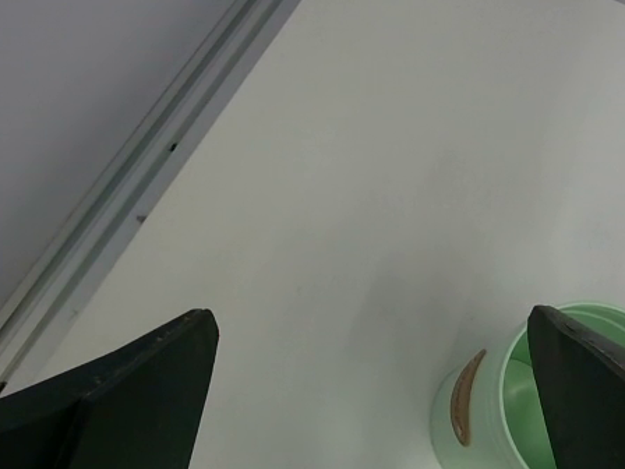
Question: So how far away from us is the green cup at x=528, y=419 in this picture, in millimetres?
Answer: 367

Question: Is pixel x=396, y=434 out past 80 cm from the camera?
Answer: No

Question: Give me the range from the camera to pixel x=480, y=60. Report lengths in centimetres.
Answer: 52.0

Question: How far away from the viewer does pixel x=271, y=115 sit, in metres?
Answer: 0.491

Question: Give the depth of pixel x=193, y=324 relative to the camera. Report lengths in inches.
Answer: 5.3

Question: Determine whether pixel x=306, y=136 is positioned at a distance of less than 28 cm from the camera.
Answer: No

